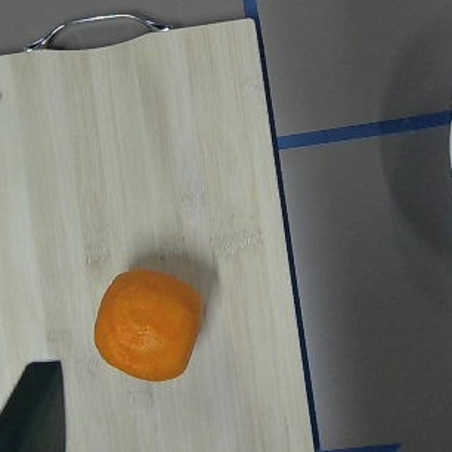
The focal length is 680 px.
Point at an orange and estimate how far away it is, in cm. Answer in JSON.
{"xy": [148, 321], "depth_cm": 44.6}
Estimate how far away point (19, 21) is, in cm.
52.9
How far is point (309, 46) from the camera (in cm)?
51.0
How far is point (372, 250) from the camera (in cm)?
50.9
